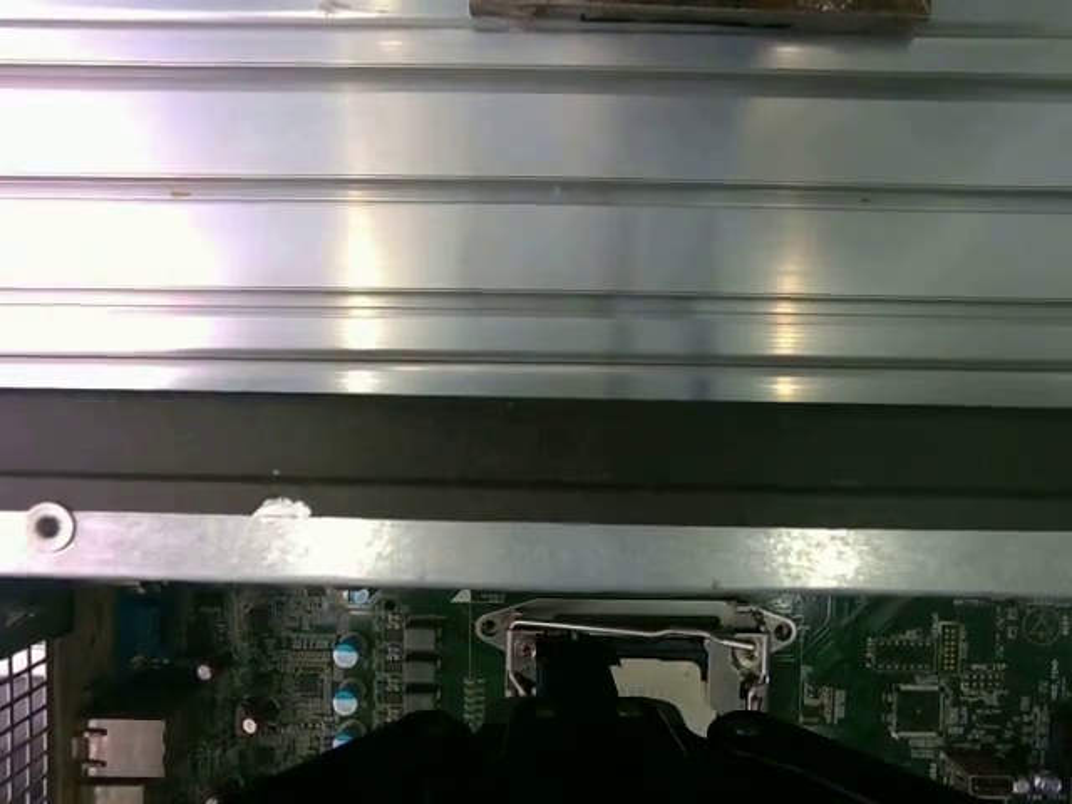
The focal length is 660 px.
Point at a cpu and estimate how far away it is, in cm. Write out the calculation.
Position in the image: (649, 674)
Opposite edges: (621, 661), (711, 705)
Span in the image = sqrt((711 - 621)^2 + (705 - 661)^2) = 100 px
Actual span: about 3.2 cm
Depth = focal length * actual span / span in the image = 660 * 3.2 / 100 = 21.1 cm
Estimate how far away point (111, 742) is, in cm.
18.9
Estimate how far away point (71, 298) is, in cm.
22.6
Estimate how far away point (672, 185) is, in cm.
23.0
